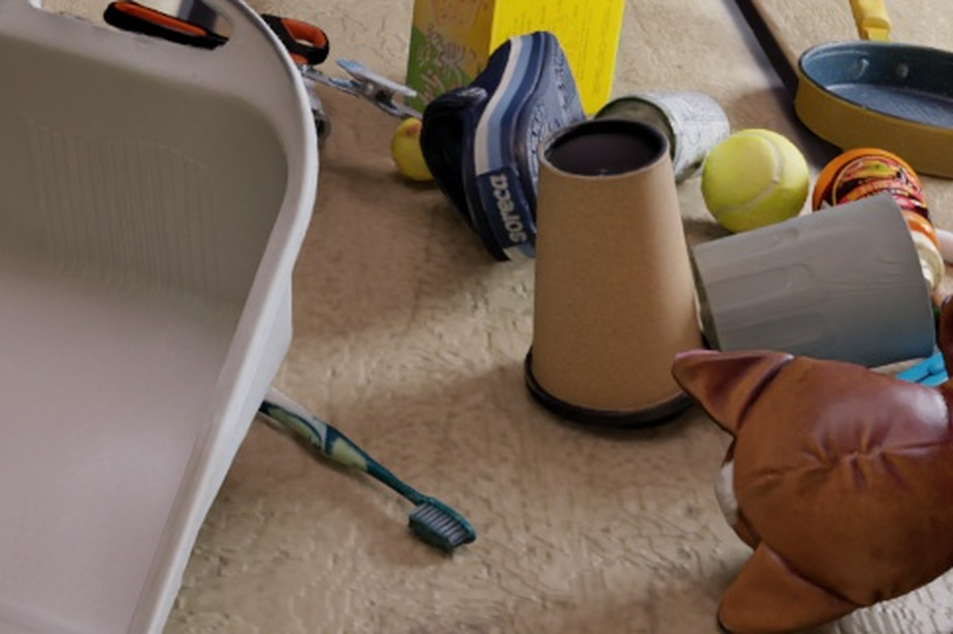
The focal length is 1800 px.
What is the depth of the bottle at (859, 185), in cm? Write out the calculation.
Opposite edges: (814, 181), (945, 275)
Physical span ≈ 9.3 cm
Apparent span = sqrt((945 - 814)^2 + (275 - 181)^2) = 161 px
Distance = focal length * physical span / apparent span = 1800 * 9.3 / 161 = 104.0 cm
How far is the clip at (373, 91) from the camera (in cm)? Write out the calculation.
Opposite edges: (335, 63), (421, 104)
Physical span ≈ 5.7 cm
Apparent span = sqrt((421 - 335)^2 + (104 - 63)^2) = 95 px
Distance = focal length * physical span / apparent span = 1800 * 5.7 / 95 = 108.0 cm
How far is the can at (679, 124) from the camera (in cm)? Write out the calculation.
Opposite edges: (607, 102), (698, 172)
Physical span ≈ 7.1 cm
Apparent span = sqrt((698 - 607)^2 + (172 - 102)^2) = 115 px
Distance = focal length * physical span / apparent span = 1800 * 7.1 / 115 = 111.1 cm
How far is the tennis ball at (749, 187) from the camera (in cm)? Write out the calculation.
Opposite edges: (699, 179), (813, 179)
Physical span ≈ 6.9 cm
Apparent span = 813 - 699 = 114 px
Distance = focal length * physical span / apparent span = 1800 * 6.9 / 114 = 108.9 cm
